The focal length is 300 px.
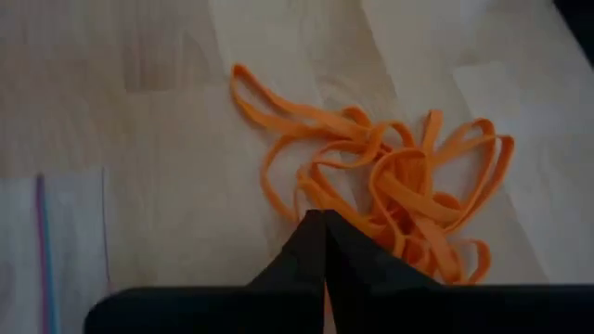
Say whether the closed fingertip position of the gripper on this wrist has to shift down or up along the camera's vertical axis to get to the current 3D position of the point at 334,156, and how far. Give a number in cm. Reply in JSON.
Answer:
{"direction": "up", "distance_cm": 2.5}

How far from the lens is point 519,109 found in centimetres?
18.0

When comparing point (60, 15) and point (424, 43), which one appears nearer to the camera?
point (60, 15)

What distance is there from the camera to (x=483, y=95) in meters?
0.176

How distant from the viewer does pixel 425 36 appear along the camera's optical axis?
179 millimetres

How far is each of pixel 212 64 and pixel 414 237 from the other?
11.9 centimetres

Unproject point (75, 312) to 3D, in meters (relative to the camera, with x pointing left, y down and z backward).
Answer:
(0.076, 0.048, -0.100)

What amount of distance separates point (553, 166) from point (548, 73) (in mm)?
68

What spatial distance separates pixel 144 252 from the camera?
0.363 ft

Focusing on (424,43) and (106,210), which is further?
(424,43)

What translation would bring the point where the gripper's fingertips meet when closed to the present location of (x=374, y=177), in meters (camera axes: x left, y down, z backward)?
(-0.024, -0.016, -0.025)

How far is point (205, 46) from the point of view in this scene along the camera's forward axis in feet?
0.466

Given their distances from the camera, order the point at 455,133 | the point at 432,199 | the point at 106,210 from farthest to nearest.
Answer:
the point at 455,133, the point at 432,199, the point at 106,210

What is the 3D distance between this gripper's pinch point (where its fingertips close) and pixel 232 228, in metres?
0.039

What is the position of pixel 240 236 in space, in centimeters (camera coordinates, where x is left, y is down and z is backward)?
(2.3, 2.7, -12.1)

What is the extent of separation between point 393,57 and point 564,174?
12.2 centimetres

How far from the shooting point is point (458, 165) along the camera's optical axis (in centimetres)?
15.7

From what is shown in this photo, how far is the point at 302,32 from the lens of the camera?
0.519ft

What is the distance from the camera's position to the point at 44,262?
102mm

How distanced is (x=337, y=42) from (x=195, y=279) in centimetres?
13.5

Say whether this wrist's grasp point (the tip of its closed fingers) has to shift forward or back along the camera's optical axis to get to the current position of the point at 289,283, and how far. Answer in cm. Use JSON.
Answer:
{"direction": "back", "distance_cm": 5.2}

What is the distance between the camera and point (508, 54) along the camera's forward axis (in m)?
0.192

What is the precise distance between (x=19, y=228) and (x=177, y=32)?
0.333 ft

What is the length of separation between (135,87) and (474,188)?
0.169 meters

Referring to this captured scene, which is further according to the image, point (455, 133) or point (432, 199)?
point (455, 133)

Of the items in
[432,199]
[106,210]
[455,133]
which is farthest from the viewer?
[455,133]

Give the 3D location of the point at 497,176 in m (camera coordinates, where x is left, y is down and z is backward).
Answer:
(-0.104, 0.004, -0.156)
